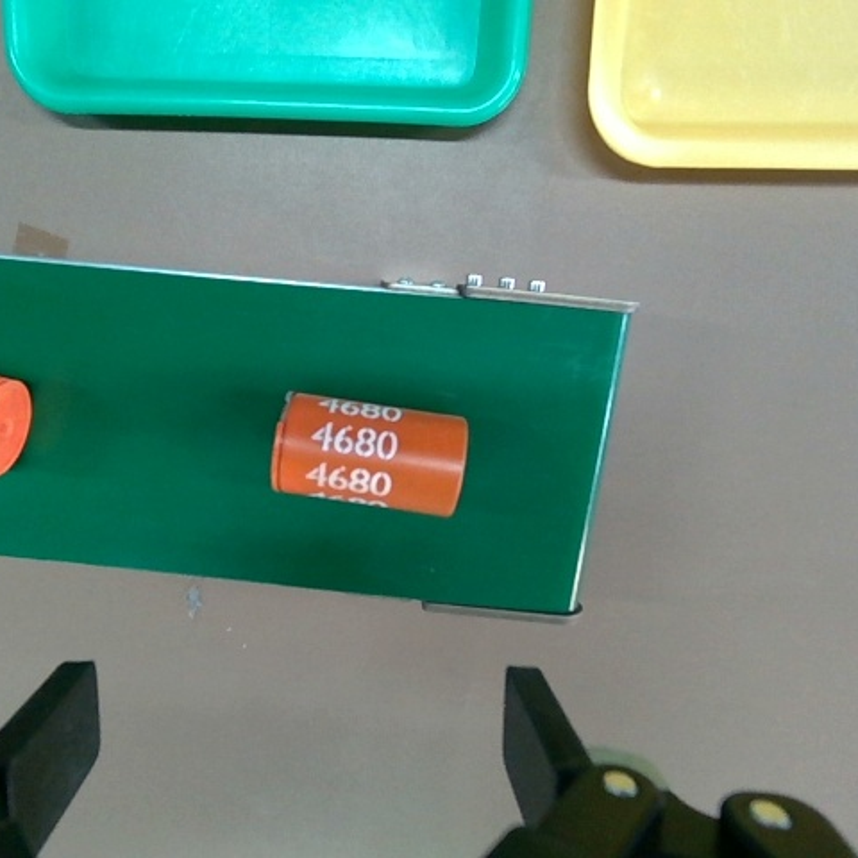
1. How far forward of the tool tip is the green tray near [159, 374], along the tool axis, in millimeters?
Roughly 170 millimeters ahead of the tips.
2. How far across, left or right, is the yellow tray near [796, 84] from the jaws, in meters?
From here, 0.234 meters to the right.
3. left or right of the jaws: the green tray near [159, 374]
For the green tray near [159, 374], it's left.
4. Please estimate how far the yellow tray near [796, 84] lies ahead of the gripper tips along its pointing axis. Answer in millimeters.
About 202 millimeters.
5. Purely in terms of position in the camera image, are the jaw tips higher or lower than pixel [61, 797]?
In the camera image, the jaw tips appear higher than pixel [61, 797].
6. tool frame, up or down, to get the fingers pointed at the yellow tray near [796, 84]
It's up in the gripper's frame.
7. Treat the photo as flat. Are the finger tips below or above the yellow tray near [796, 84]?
In the photo, the finger tips are below the yellow tray near [796, 84].
